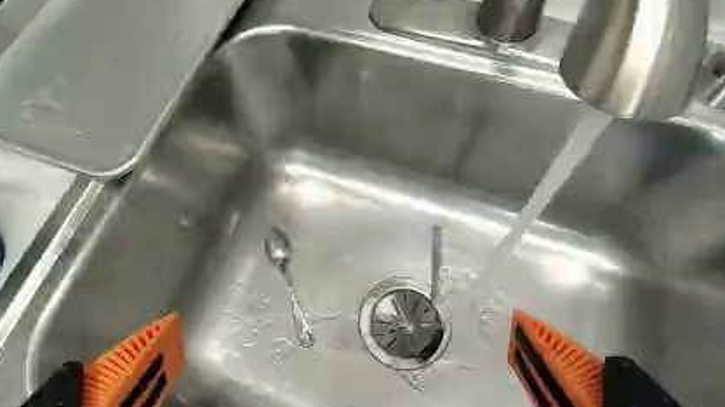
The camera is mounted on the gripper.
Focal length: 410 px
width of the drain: 3.8 inches.
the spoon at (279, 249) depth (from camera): 20.4 inches.
